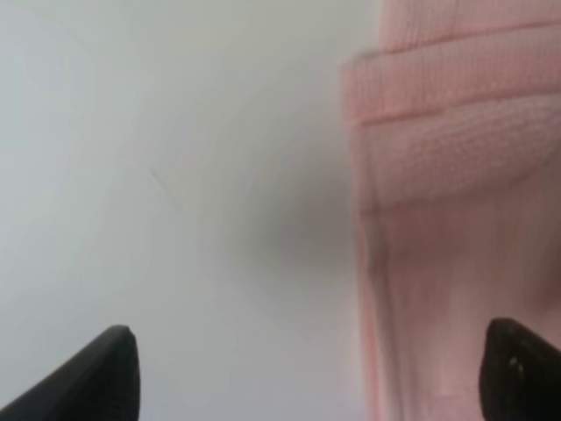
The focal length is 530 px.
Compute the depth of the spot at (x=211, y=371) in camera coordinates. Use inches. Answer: 7.0 in
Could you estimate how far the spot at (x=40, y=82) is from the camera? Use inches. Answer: 5.6 in
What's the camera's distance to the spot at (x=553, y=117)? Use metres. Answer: 0.147 m
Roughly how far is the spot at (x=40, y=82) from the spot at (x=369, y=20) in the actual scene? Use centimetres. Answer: 8.7 cm
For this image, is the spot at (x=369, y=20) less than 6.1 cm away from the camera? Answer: No
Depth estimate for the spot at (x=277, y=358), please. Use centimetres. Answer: 17.6 cm
